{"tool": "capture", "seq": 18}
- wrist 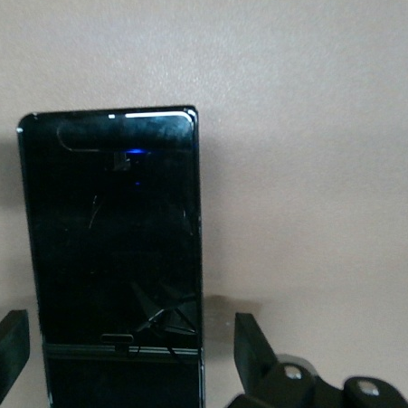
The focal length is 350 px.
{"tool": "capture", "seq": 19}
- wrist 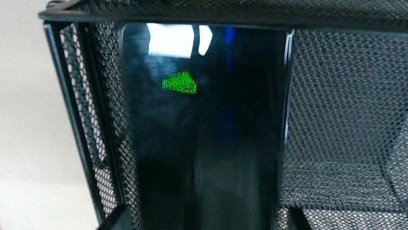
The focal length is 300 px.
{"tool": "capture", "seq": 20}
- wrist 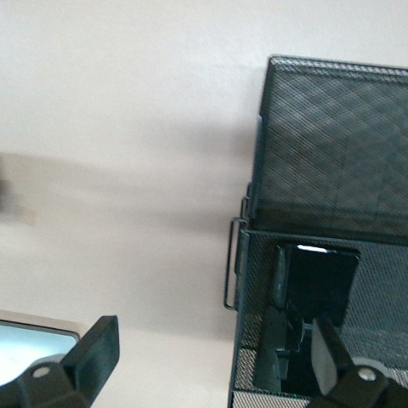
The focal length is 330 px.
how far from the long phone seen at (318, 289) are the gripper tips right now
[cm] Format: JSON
{"estimate_cm": 14.4}
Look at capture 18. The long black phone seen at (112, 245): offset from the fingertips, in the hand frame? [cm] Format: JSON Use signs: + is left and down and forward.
{"left_cm": 0.7, "down_cm": -4.1, "forward_cm": -2.1}
